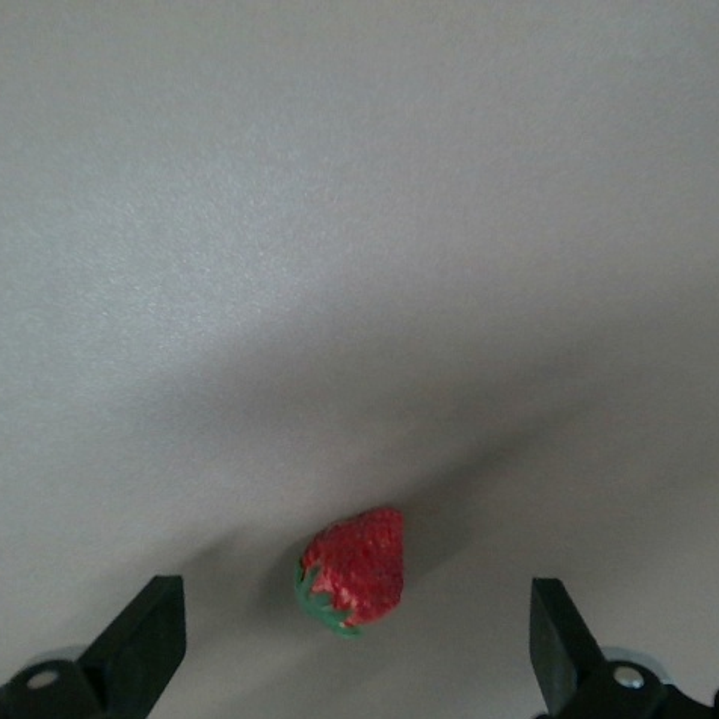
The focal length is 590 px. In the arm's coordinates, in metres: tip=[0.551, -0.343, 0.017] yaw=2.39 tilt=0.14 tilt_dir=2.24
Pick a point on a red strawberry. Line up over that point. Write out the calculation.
Red strawberry: pixel (349, 580)
Spot straight below the gripper: (358, 583)
Gap right in the image ≈ -0.003 m
Gap up in the image ≈ 0.000 m
Image right, in the arm's axes = (cos(yaw), sin(yaw)) = (cos(2.39), sin(2.39)) = (-0.731, 0.683)
Image up, in the arm's axes = (-sin(yaw), cos(yaw)) = (-0.683, -0.731)
Move = gap right × image right + gap up × image up = -0.003 × (-0.731, 0.683) + 0.000 × (-0.683, -0.731) = (0.002, -0.002) m
New position = tip + move = (0.551, -0.343) + (0.002, -0.002) = (0.553, -0.345) m
Distance to move = √(0.002² + (-0.002)²) = 0.003 m
Lined up before the move (within 0.02 m)? 0.003 < 0.02, so yes
